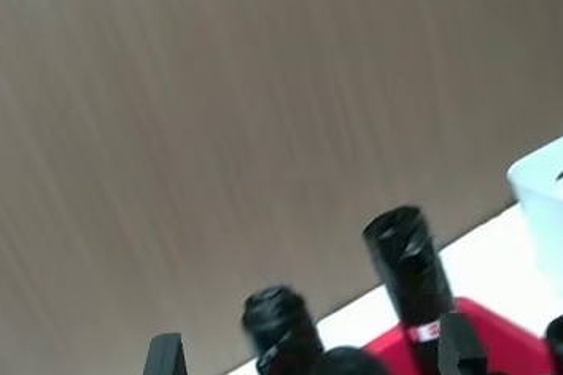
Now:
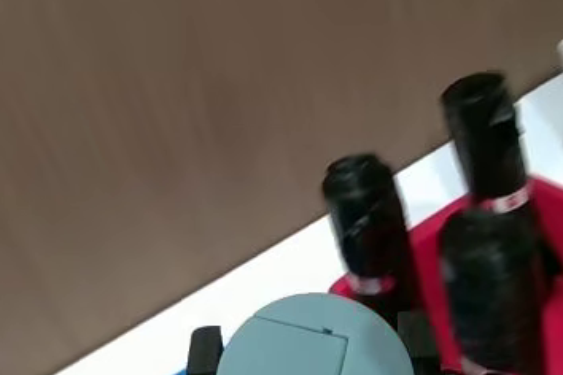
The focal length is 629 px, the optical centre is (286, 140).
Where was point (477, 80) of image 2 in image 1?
[398, 213]
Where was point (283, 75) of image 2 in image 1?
[251, 200]
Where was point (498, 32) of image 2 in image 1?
[470, 152]
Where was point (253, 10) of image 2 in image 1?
[220, 143]
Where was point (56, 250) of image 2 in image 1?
[33, 364]
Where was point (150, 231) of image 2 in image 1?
[123, 346]
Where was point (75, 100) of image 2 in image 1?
[53, 228]
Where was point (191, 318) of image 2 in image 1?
out of view
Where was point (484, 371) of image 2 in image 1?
out of view
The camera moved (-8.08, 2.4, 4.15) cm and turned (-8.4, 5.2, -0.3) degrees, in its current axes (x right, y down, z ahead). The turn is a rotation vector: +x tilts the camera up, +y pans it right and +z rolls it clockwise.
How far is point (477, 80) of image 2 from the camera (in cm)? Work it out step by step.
Match in image 1: (398, 213)
Lens distortion: small
Corrected for the turn = (398, 213) rotated by (8.4, -5.2, 0.3) degrees = (339, 121)
Parallax in x = 339 - 477 = -138 px
Pixels from centre = 339 - 286 = 53 px
Depth = (focal length × move right - pixels from centre × move ahead) / parallax = (629 × (-8.08) - 53 × 4.15) / (-138) = (-5082.32 - 219.95) / (-138) = -5302.27 / (-138) = 38.4 cm
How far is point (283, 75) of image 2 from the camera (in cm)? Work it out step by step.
Match in image 1: (251, 200)
Lens distortion: small
Corrected for the turn = (251, 200) rotated by (8.4, -5.2, 0.3) degrees = (193, 107)
Parallax in x = 193 - 283 = -90 px
Pixels from centre = 193 - 286 = -93 px
Depth = (focal length × move right - pixels from centre × move ahead) / parallax = (629 × (-8.08) - (-93) × 4.15) / (-90) = (-5082.32 - (-385.95)) / (-90) = -4696.37 / (-90) = 52.2 cm
